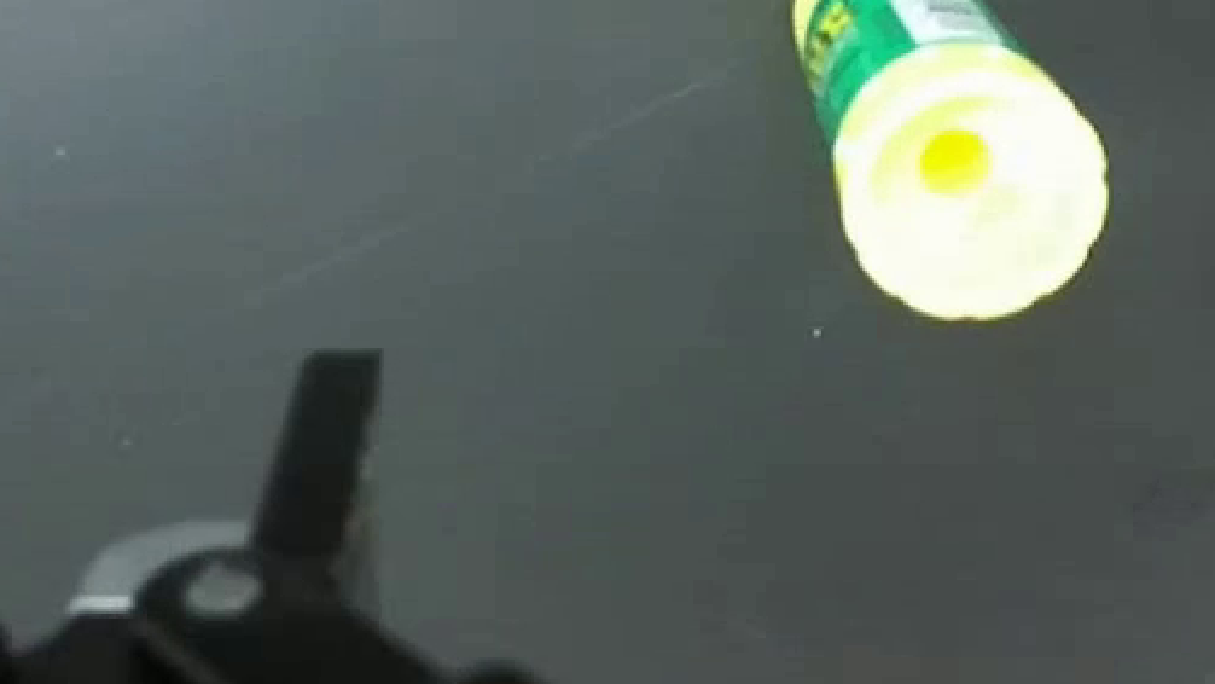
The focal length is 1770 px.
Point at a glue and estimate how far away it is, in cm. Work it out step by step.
Position in the image: (969, 148)
Edges: (839, 205), (1020, 52)
Size in the image = sqrt((1020 - 839)^2 + (205 - 52)^2) = 237 px
Physical size ≈ 2.8 cm
Distance = focal length * physical size / size in the image = 1770 * 2.8 / 237 = 20.9 cm
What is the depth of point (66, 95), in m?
0.337
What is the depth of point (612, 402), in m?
0.348
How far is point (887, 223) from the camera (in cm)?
21.4
